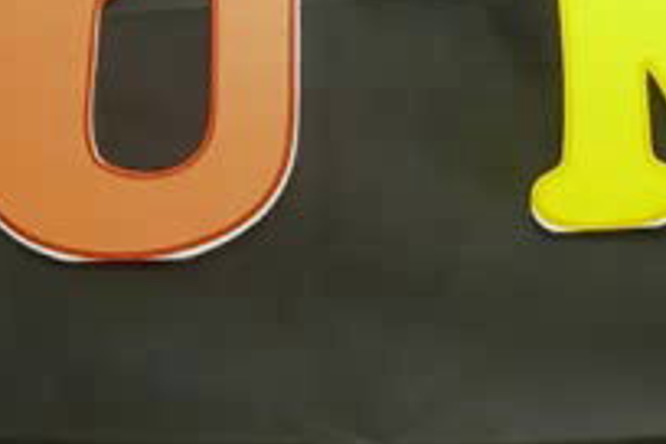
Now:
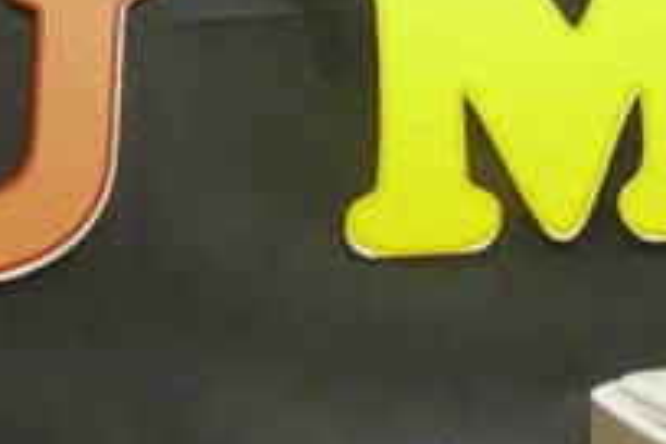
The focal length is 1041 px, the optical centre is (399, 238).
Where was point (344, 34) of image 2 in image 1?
[524, 9]
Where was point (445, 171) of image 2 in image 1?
[629, 145]
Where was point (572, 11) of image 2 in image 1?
out of view
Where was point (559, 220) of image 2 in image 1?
out of view
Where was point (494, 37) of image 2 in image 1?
out of view
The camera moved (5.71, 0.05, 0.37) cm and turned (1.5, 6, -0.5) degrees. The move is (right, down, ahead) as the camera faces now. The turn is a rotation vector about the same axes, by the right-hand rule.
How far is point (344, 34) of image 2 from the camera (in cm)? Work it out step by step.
Same point in image 1: (524, 9)
Lens distortion: too large to triangulate
Depth ≈ 76.0 cm
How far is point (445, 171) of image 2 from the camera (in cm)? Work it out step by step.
Same point in image 1: (629, 145)
Lens distortion: too large to triangulate
Depth ≈ 74.5 cm
